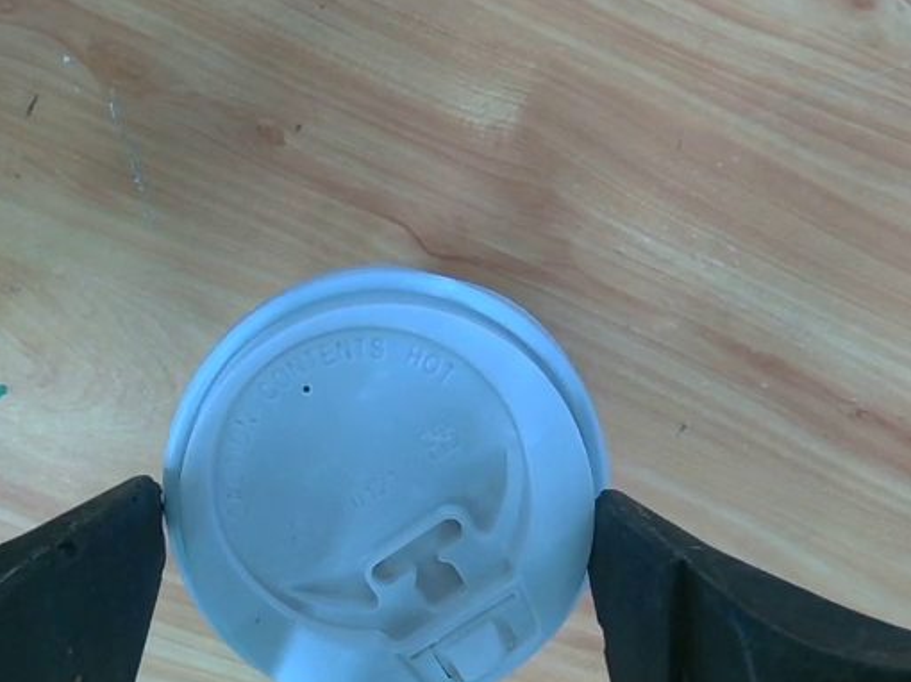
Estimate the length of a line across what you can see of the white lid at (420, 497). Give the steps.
Actual size: about 8.1 cm
Edge pixels: (168, 443), (591, 535)
Apparent size = sqrt((591 - 168)^2 + (535 - 443)^2) = 433 px
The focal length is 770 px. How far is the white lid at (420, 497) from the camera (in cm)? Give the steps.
Distance = focal length * actual size / apparent size = 770 * 8.1 / 433 = 14.4 cm
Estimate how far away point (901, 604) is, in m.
0.26
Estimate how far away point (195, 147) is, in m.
0.23
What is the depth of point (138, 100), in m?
0.23
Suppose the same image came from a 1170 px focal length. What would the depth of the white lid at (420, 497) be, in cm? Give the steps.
Distance = focal length * actual size / apparent size = 1170 * 8.1 / 433 = 21.9 cm
